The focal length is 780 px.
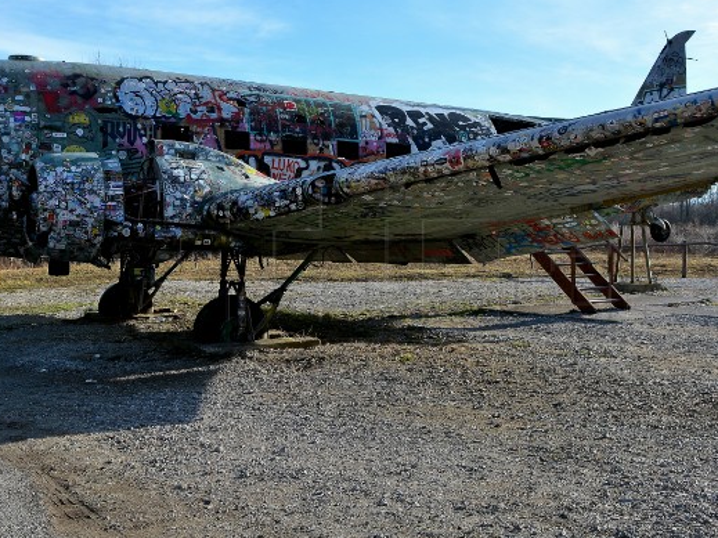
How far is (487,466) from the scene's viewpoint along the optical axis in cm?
566

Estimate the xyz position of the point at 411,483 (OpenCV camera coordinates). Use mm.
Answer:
(344, 1419, 5245)

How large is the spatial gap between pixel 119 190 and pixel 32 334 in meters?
4.43

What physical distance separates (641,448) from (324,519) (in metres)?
2.87

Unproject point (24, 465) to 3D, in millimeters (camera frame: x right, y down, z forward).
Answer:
(-2377, 1395, 5463)

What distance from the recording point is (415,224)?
10.2 m

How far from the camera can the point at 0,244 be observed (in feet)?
36.9

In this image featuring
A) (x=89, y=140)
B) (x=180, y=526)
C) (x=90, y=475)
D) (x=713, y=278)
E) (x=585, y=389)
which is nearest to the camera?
(x=180, y=526)

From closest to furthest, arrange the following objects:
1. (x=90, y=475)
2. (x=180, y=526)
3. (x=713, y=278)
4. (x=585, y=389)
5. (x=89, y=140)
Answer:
(x=180, y=526) → (x=90, y=475) → (x=585, y=389) → (x=89, y=140) → (x=713, y=278)

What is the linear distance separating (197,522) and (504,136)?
4.35 metres

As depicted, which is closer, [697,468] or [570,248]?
[697,468]

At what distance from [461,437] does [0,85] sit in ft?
26.0

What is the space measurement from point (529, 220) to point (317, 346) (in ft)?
11.1

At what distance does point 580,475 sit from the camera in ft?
17.9

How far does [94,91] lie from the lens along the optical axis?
1075cm

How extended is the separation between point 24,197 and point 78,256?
1.79 meters

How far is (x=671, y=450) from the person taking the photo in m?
6.16

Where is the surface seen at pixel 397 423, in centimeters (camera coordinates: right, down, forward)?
(33, 135, 689)

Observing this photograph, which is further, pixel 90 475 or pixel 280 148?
pixel 280 148

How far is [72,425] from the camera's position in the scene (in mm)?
6665

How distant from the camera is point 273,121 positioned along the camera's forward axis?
11.7m

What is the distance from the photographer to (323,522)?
452 centimetres

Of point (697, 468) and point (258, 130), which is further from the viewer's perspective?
point (258, 130)
